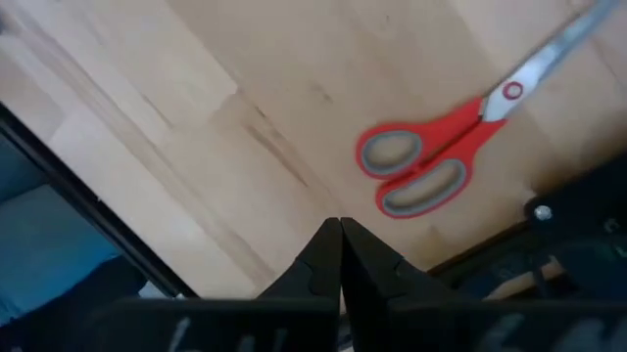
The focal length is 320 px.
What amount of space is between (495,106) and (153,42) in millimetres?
250

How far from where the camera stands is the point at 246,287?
0.317m

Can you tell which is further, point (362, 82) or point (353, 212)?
point (353, 212)

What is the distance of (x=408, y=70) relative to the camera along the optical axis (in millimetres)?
210

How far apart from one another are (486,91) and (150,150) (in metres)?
0.270

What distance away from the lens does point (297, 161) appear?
9.94 inches

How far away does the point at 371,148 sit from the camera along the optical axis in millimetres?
235

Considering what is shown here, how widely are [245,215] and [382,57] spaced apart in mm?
172

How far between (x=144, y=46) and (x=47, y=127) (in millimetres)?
144

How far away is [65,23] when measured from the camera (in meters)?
0.255

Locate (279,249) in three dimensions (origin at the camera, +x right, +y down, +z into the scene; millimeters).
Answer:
(-30, 68, 289)

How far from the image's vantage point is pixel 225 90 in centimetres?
24.5

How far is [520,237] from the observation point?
216 mm

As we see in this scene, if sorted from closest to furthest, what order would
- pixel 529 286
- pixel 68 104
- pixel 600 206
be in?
pixel 600 206 → pixel 529 286 → pixel 68 104

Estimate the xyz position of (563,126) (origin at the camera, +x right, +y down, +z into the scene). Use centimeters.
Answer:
(16.0, -3.1, 20.1)

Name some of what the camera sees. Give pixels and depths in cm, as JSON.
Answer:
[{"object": "red-handled scissors", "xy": [446, 160], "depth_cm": 22.3}]

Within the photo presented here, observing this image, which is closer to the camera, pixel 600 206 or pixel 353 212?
pixel 600 206

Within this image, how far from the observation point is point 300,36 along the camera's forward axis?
0.714 feet
